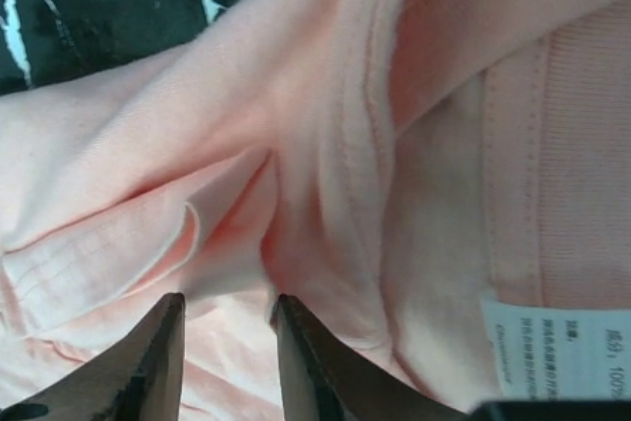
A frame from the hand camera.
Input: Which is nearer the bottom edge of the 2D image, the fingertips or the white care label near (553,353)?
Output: The white care label near (553,353)
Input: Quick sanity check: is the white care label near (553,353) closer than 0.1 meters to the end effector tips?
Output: Yes
